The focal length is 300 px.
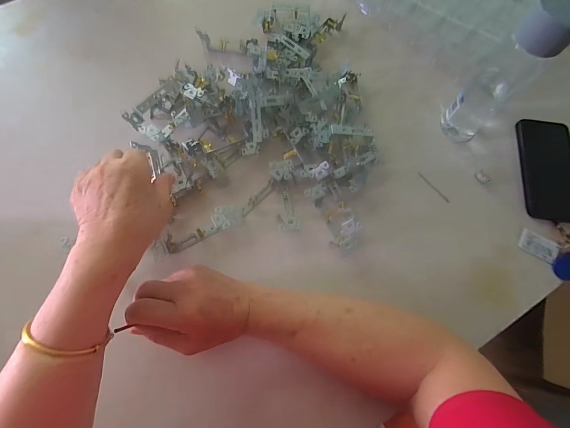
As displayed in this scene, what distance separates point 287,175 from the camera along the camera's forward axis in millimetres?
431

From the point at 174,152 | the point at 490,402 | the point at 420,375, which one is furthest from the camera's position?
the point at 174,152

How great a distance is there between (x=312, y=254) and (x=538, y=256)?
1.042ft

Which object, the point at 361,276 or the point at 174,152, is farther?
the point at 174,152

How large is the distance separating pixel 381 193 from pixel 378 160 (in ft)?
0.177

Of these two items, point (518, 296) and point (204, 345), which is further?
point (518, 296)

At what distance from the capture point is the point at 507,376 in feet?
2.440

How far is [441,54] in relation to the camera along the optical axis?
506mm

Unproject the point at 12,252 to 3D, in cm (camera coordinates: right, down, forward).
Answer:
(-37.3, 5.2, 41.3)

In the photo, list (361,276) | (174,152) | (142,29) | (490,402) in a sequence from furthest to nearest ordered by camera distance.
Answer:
(142,29)
(174,152)
(361,276)
(490,402)

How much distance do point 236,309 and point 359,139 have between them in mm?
308

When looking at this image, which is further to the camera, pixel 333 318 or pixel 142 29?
pixel 142 29

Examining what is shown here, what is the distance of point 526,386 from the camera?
0.724 m

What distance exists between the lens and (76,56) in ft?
1.735

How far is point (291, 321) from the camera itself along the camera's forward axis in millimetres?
335

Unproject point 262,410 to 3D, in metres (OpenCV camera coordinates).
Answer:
(-0.026, 0.229, 0.351)

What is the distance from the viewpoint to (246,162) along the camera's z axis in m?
0.461

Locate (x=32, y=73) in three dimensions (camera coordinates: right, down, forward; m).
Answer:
(-0.433, -0.241, 0.517)

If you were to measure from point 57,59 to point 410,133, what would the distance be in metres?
0.615

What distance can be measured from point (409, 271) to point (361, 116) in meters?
0.251

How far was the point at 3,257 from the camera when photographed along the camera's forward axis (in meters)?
0.410

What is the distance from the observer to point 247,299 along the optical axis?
1.148 ft

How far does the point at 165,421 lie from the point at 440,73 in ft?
2.105
